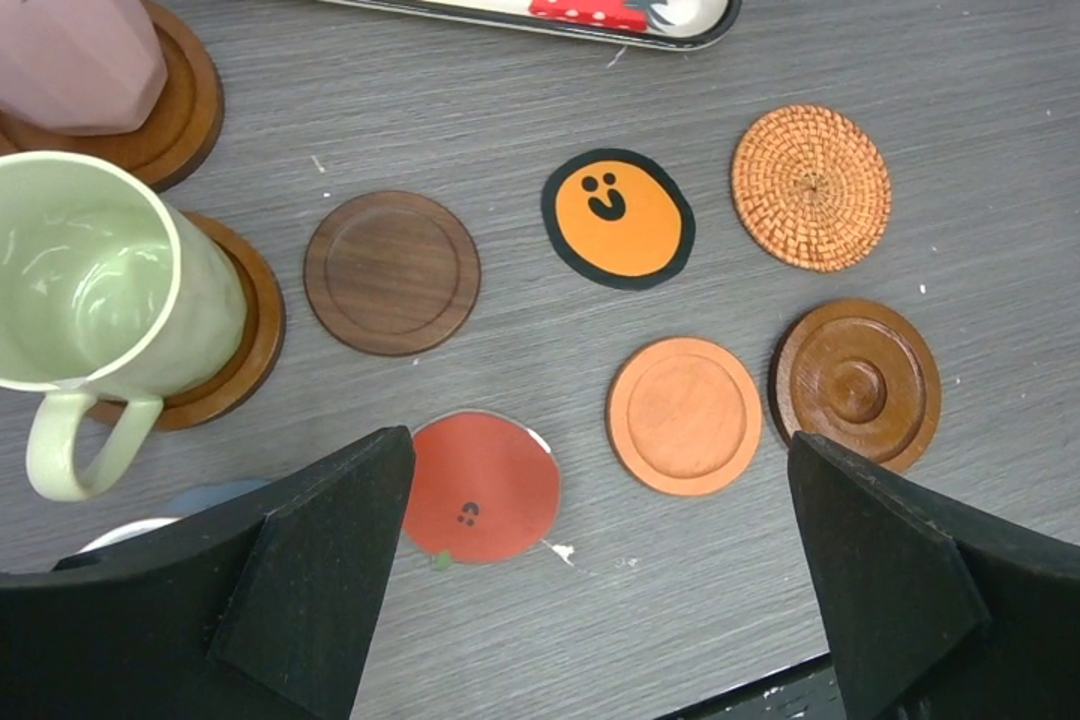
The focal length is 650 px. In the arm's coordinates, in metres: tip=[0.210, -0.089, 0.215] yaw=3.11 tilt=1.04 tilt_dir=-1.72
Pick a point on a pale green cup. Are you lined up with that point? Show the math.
Pale green cup: at (108, 293)
Spot straight below the gripper: (527, 455)
Offset right in the image ≈ -0.201 m
Offset up in the image ≈ 0.075 m
Image right, in the arm's axes = (cos(yaw), sin(yaw)) = (cos(3.11), sin(3.11)) = (-1.000, 0.032)
Image up, in the arm's axes = (-sin(yaw), cos(yaw)) = (-0.032, -1.000)
Move = offset right * image right + offset up * image up = -0.201 * (-1.000, 0.032) + 0.075 * (-0.032, -1.000) = (0.199, -0.081) m
Target = tip + move = (0.210, -0.089) + (0.199, -0.081) = (0.409, -0.170) m
Distance to move = sqrt(0.199^2 + (-0.081)^2) = 0.215 m
Lined up (within 0.02 m)? 0.215 >= 0.02, so no
